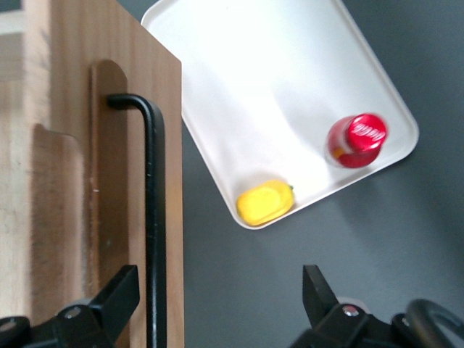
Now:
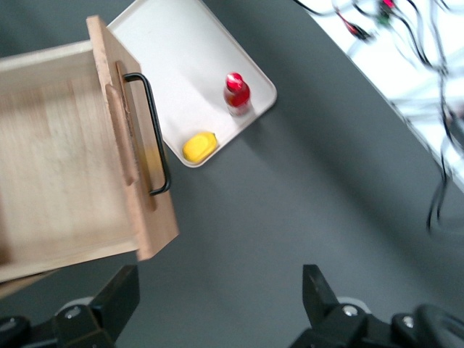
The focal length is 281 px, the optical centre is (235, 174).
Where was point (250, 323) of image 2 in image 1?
out of view
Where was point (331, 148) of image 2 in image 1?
out of view
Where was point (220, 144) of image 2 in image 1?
[297, 204]
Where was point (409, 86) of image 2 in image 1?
out of view
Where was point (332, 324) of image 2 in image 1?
on the gripper
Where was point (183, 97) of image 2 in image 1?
[256, 116]
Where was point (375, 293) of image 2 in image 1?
out of view
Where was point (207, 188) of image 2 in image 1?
[261, 266]
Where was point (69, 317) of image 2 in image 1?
on the gripper
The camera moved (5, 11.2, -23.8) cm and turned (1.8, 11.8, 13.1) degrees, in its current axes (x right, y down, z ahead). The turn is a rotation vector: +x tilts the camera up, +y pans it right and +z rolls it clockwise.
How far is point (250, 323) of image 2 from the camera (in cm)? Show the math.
In image 1: out of view, so can't triangulate
Depth by eye: about 64.6 cm
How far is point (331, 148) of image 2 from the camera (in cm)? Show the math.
In image 1: out of view, so can't triangulate
Depth by eye: about 63.5 cm
